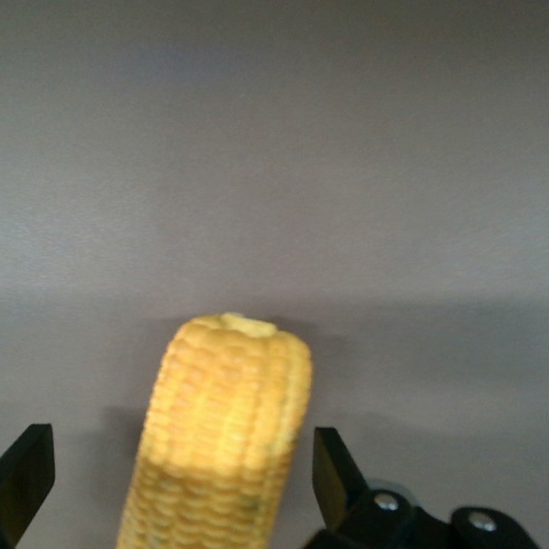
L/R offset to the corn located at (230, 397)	right 15 millimetres
